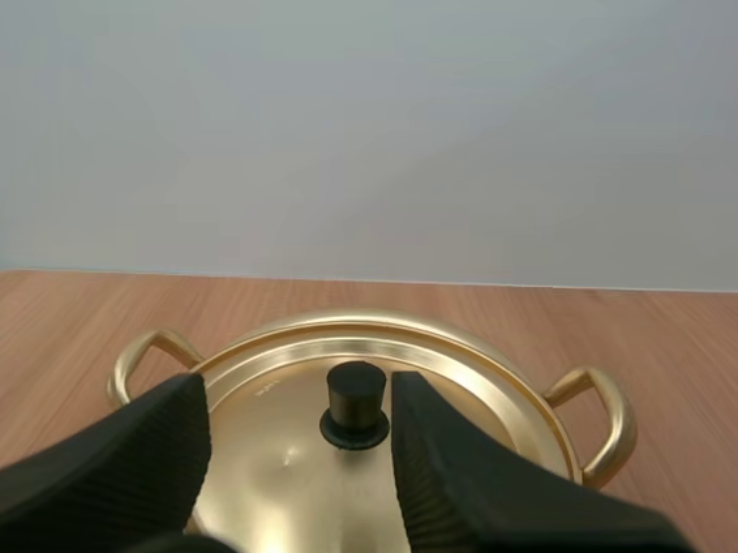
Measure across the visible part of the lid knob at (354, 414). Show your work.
Actual size ≈ 3.4 cm
Endpoints: (354, 361), (354, 449)
Apparent size = 449 - 361 = 88 px
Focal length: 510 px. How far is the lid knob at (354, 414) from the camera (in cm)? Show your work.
Depth = focal length * actual size / apparent size = 510 * 3.4 / 88 = 19.7 cm
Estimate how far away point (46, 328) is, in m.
0.378
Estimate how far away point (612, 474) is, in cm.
18.3
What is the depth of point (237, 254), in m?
0.435
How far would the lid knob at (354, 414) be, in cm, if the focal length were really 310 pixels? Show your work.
Depth = focal length * actual size / apparent size = 310 * 3.4 / 88 = 12.0 cm
